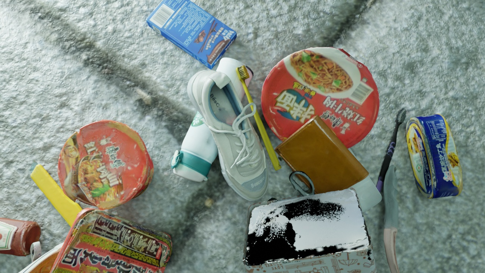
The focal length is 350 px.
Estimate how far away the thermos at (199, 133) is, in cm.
61.9
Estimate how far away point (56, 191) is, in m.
0.607
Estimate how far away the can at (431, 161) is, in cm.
61.6
